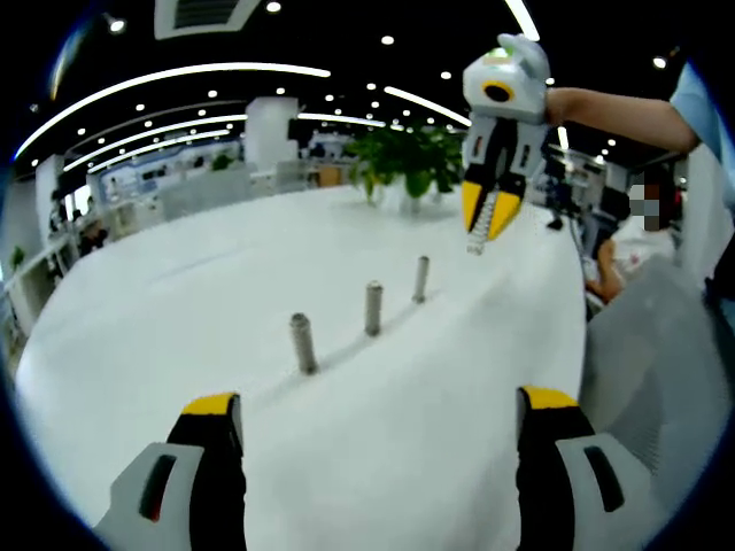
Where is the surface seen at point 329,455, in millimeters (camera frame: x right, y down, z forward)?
(-31, 116, 131)

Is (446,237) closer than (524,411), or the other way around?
(524,411)

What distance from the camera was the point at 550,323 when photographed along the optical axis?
26.2cm

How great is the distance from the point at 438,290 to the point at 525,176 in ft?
0.634

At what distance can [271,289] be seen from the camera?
311 millimetres

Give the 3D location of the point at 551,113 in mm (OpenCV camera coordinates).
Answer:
(185, -176, 157)

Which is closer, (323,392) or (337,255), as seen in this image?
(323,392)

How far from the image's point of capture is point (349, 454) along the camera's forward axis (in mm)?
133

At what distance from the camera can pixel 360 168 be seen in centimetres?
73.5

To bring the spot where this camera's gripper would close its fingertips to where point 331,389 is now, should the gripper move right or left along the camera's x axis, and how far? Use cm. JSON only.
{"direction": "left", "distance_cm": 3.9}

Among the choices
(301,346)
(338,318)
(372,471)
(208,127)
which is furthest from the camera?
(208,127)

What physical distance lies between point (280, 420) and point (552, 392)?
17.4 cm

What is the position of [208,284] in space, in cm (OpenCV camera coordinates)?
(-25.5, 0.4, 31.2)

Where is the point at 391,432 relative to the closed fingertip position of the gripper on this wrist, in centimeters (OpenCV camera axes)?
(0.8, 4.9, 3.5)

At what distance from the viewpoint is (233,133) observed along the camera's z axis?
4.087 meters

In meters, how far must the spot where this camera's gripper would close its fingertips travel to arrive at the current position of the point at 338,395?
0.077

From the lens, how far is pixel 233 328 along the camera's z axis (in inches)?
9.25

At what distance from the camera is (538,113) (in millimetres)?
138

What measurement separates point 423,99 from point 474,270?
5642 millimetres

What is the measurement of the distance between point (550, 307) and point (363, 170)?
2.122 ft

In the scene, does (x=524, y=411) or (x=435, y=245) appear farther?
(x=435, y=245)

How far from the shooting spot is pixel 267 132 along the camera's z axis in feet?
12.761

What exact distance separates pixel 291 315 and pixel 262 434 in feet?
0.488

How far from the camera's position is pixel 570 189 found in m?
3.343

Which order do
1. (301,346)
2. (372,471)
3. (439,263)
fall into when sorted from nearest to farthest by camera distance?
(372,471)
(301,346)
(439,263)

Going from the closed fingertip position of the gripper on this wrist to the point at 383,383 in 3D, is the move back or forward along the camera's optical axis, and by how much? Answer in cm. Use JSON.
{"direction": "forward", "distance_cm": 7.5}

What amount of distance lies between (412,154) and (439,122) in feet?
19.276
